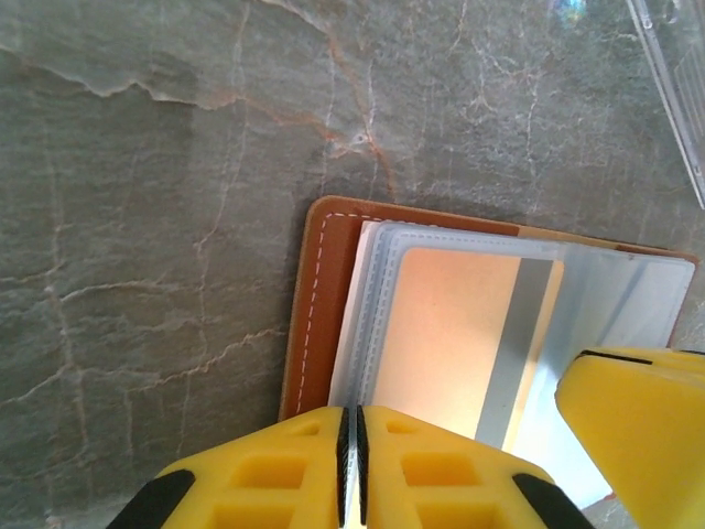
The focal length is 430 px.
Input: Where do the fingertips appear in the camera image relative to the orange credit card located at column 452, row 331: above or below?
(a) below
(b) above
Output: a
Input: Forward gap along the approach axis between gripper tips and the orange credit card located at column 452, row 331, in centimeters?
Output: 1.4 centimeters
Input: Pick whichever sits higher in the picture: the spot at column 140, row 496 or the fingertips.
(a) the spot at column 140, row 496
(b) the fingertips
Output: b
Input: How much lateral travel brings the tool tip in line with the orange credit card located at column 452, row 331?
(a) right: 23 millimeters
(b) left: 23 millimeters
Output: a
